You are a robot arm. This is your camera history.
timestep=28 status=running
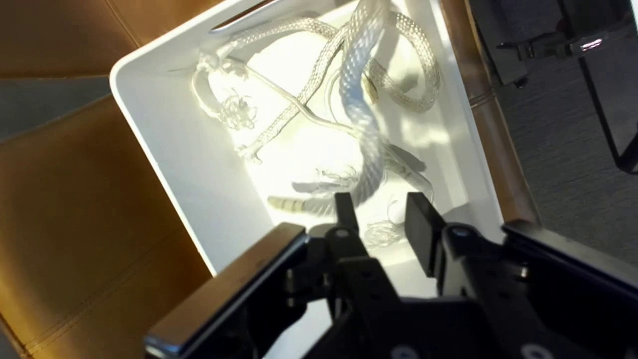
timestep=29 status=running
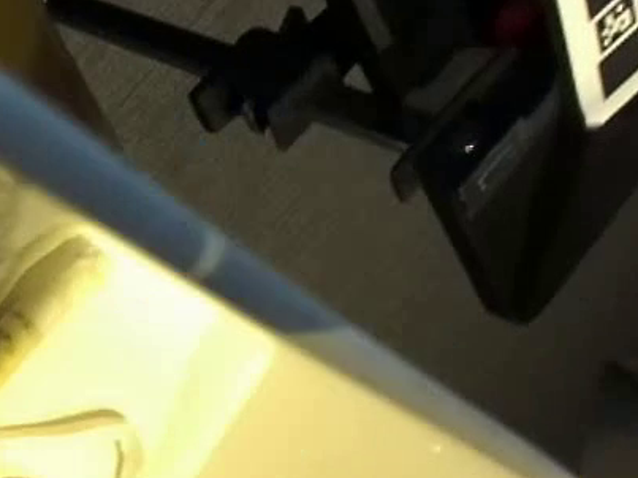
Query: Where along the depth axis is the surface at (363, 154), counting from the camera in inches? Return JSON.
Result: {"answer_in": 68.4}
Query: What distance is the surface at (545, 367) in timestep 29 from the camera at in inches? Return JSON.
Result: {"answer_in": 97.6}
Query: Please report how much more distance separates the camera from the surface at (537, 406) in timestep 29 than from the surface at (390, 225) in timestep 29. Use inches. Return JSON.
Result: {"answer_in": 26.0}
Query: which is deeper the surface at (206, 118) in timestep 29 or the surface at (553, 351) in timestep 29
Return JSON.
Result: {"answer": "surface at (553, 351) in timestep 29"}
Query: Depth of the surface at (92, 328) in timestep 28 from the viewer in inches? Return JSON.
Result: {"answer_in": 14.7}
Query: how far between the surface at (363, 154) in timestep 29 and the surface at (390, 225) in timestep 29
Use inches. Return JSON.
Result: {"answer_in": 6.8}
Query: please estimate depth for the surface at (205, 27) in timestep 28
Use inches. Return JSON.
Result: {"answer_in": 13.1}
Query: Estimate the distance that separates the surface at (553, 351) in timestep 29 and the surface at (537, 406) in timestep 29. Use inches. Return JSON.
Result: {"answer_in": 5.1}
